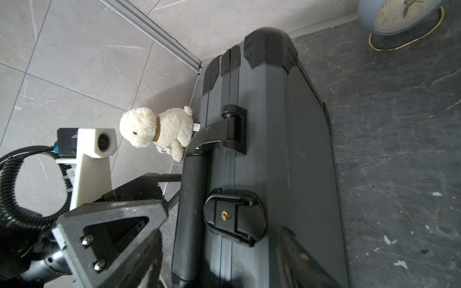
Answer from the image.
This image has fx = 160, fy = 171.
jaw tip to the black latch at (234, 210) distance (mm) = 17
